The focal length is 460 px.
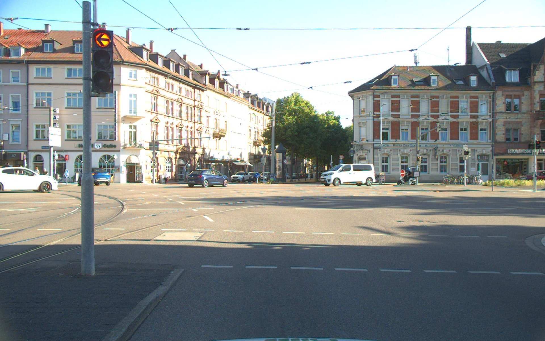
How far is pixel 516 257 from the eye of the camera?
8265 millimetres

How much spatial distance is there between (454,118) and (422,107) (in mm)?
4168

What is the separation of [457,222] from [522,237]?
106 inches

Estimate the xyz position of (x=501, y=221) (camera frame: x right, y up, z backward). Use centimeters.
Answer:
(669, -152, -1368)

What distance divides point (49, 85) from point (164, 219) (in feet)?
171

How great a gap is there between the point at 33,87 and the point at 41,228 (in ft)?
175

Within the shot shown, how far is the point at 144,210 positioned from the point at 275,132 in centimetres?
5464

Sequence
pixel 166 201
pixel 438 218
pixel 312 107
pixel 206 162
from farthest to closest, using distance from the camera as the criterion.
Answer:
pixel 206 162, pixel 312 107, pixel 166 201, pixel 438 218

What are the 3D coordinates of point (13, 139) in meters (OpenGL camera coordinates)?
(-32.85, 3.35, -57.21)

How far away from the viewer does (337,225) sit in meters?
12.1

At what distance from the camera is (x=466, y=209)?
17296 millimetres

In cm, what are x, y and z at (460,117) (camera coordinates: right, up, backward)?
(2324, 602, -5803)

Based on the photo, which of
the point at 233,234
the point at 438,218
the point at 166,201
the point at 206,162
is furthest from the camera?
the point at 206,162

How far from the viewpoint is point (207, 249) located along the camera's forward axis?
8.26 meters

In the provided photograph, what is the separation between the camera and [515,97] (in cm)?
5849

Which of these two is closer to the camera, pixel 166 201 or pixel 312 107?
pixel 166 201

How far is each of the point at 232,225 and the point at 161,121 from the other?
54.2 m

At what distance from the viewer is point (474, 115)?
58.2 metres

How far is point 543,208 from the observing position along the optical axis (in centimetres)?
1774

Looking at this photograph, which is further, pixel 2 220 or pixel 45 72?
pixel 45 72

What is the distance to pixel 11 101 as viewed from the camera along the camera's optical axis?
187 feet

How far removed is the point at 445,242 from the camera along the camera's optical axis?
980 cm

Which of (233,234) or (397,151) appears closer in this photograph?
(233,234)
